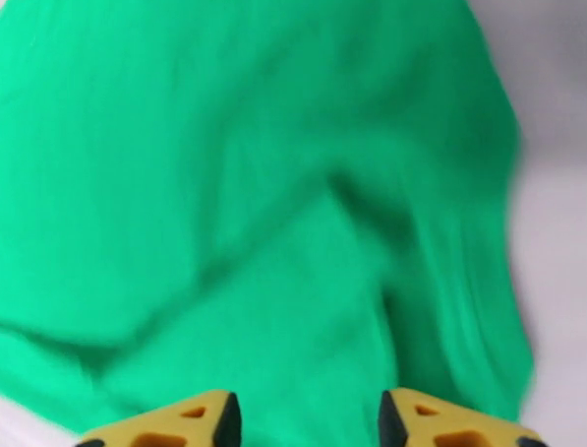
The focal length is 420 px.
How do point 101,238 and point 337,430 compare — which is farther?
point 101,238

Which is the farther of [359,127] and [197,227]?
[197,227]

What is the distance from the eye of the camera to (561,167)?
127mm

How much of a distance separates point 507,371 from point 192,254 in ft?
0.492

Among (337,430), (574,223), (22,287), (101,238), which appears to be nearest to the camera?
(574,223)

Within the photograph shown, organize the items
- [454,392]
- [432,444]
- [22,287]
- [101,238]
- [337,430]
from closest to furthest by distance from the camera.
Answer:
[432,444]
[454,392]
[337,430]
[101,238]
[22,287]

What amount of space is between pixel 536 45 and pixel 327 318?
137mm

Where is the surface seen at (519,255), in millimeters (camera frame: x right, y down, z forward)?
(85, 13, 139)

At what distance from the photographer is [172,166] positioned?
0.183 meters

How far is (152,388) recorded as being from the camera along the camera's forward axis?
21.9 centimetres

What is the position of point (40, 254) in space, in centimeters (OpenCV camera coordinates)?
(-17.0, 2.3, 23.7)

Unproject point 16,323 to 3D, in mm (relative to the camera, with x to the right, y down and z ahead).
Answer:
(-230, 85, 272)

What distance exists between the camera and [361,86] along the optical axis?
147 millimetres

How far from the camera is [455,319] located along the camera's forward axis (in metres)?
0.151

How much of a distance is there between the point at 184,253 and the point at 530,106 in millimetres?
160

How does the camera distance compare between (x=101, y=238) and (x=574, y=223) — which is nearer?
(x=574, y=223)

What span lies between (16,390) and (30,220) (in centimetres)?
20.9

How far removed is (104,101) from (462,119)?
0.559ft

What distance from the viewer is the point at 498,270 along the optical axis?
14.2 cm

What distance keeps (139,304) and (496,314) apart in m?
0.174

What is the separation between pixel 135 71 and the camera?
18.1cm

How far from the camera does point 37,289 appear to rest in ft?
0.809

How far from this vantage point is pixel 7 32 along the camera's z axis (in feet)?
0.719
